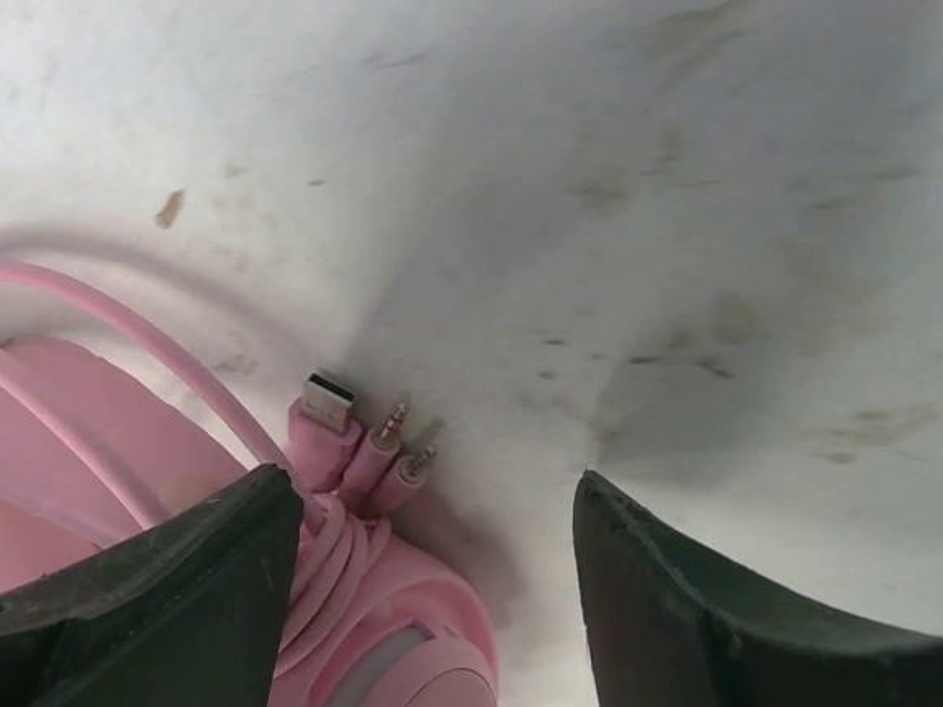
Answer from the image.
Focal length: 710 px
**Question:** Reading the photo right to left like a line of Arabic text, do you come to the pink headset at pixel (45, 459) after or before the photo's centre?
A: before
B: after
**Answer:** B: after

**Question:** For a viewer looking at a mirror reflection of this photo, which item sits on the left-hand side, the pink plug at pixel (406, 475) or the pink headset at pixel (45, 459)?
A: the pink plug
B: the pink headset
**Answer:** A: the pink plug

